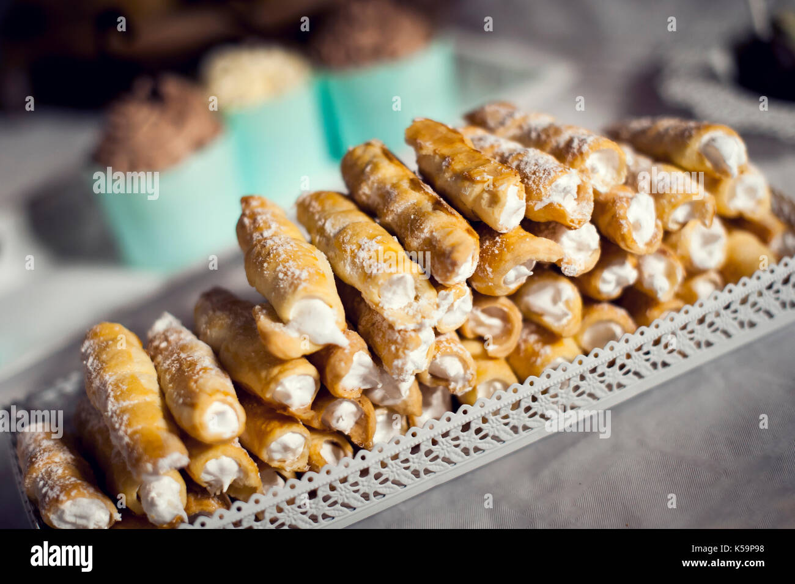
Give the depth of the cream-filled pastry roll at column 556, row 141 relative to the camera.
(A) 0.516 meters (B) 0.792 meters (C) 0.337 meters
A
